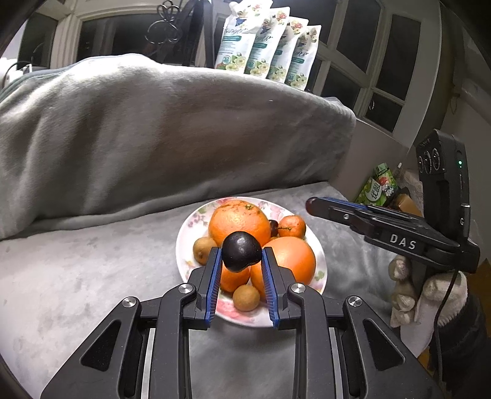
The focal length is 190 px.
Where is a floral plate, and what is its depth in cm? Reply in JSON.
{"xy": [195, 227], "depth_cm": 22.1}
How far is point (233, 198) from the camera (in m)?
0.267
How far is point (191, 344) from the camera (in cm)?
13.6
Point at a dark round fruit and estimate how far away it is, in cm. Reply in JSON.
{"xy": [241, 249], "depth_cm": 11.4}
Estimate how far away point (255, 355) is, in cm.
13.7
